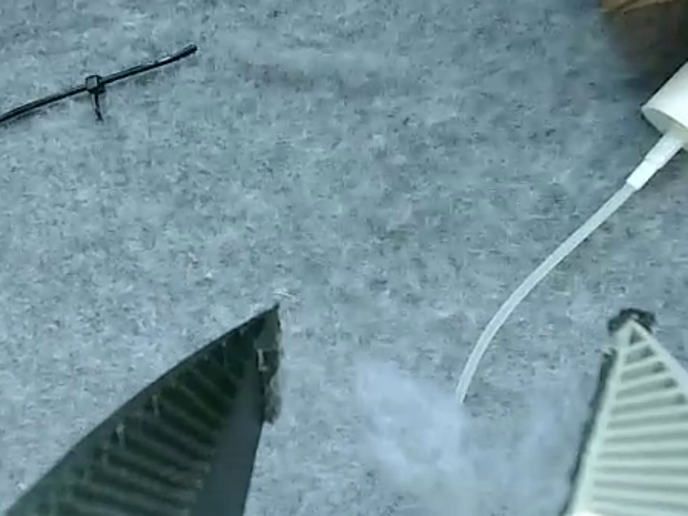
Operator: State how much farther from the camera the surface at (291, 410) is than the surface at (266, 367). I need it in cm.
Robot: 10 centimeters.
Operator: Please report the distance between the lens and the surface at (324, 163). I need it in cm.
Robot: 21 centimeters.
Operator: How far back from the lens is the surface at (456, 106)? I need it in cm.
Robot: 20 centimeters.
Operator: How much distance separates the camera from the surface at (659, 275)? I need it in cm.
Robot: 20 centimeters.
